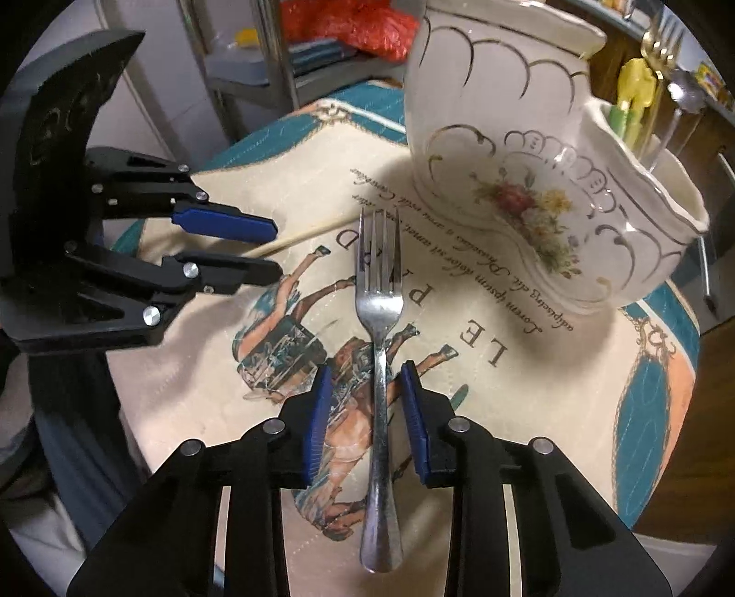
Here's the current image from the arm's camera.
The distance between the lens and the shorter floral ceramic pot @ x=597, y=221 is 8.1 cm.
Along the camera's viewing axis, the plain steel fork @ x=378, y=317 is 13.9 cm out.
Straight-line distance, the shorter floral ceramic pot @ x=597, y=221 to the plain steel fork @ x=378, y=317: 11.1 cm.
